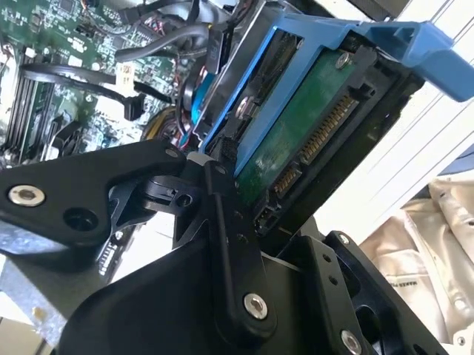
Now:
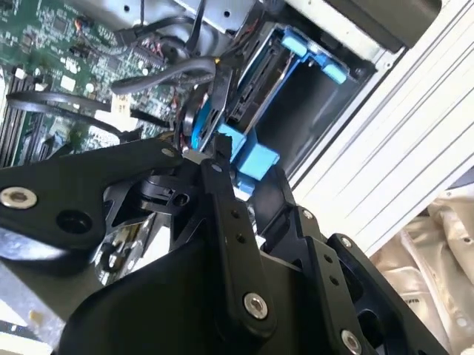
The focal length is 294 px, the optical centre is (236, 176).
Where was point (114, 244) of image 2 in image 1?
hidden
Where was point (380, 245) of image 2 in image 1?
[379, 225]
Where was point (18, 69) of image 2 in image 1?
[28, 49]
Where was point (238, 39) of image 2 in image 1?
[235, 15]
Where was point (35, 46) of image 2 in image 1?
[44, 26]
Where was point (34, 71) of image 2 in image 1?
[43, 50]
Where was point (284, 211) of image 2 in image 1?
moved
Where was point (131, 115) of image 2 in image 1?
[135, 87]
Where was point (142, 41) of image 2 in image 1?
[145, 20]
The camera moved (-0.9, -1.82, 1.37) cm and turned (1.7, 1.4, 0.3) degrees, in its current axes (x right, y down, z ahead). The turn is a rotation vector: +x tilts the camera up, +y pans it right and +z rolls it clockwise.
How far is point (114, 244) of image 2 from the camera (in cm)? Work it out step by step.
Same point in image 1: hidden, so can't triangulate
Estimated depth ~ 40.1 cm
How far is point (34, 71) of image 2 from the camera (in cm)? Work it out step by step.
Same point in image 1: (43, 50)
Lens distortion: small
With the camera's turn undone = (43, 50) rotated by (-1.7, -1.4, -0.3) degrees = (34, 59)
Disparity in y = 59 - 71 = -12 px
Pixels from centre = 59 - 176 = -117 px
Depth = (focal length * move down - pixels from centre * move ahead) / disparity = (294 * (-1.82) - (-117) * 1.37) / (-12) = (-535.08 - (-160.29)) / (-12) = -374.79 / (-12) = 31.2 cm
